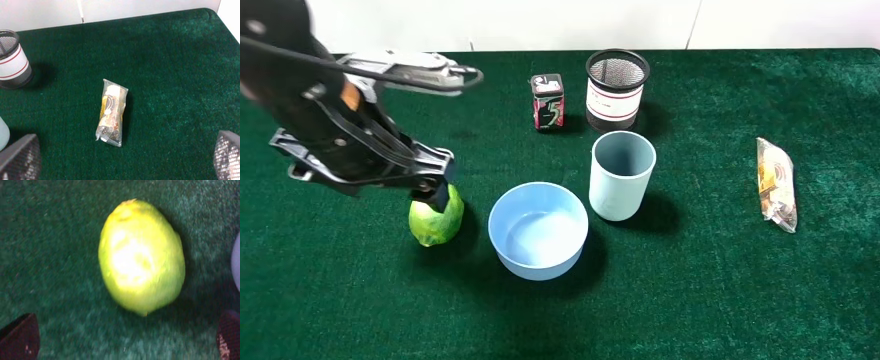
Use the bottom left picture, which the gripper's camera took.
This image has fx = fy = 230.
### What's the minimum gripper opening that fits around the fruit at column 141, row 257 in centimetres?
6.1 centimeters wide.

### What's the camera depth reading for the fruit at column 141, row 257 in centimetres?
It's 14.6 centimeters away.

